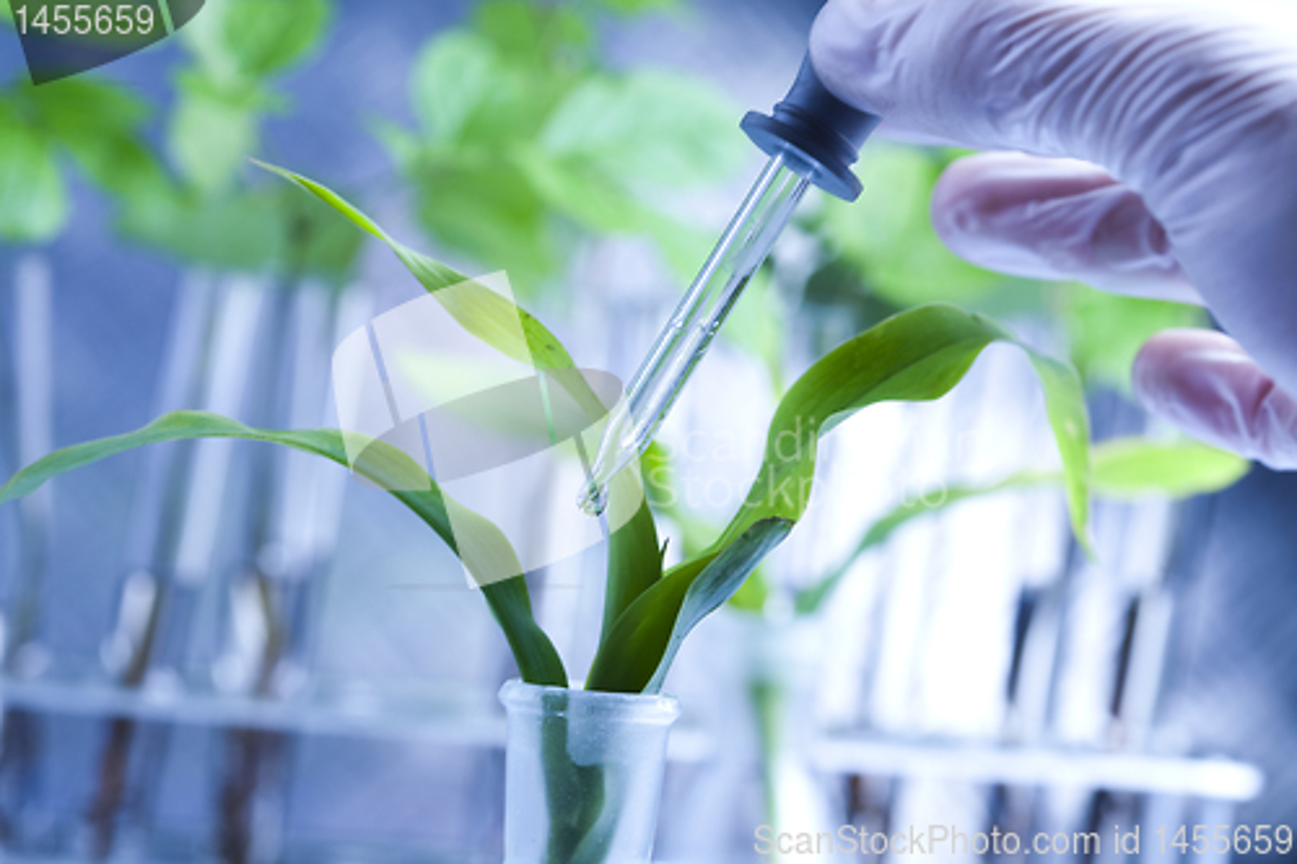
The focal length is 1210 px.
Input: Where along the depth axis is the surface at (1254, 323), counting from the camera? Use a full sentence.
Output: The range from the camera to the surface at (1254, 323) is 0.170 m.
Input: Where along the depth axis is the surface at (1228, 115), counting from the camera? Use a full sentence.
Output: The range from the camera to the surface at (1228, 115) is 0.173 m.
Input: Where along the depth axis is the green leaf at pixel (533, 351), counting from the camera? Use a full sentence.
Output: The range from the camera to the green leaf at pixel (533, 351) is 0.173 m.
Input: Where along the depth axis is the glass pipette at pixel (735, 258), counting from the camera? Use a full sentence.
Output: The range from the camera to the glass pipette at pixel (735, 258) is 0.189 m.
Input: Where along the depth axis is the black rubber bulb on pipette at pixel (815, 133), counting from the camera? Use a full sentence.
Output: The range from the camera to the black rubber bulb on pipette at pixel (815, 133) is 0.176 m.
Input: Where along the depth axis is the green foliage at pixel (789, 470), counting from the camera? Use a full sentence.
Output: The range from the camera to the green foliage at pixel (789, 470) is 0.160 m.
